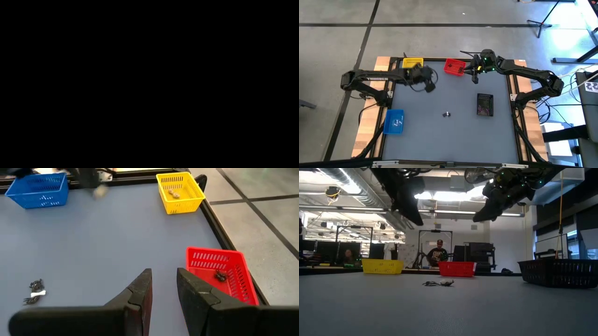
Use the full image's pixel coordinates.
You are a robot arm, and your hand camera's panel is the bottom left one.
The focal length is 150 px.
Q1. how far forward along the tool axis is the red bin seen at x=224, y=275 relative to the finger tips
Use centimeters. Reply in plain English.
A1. Looks like 19.0 cm.

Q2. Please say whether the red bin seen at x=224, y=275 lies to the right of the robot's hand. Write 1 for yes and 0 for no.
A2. 1

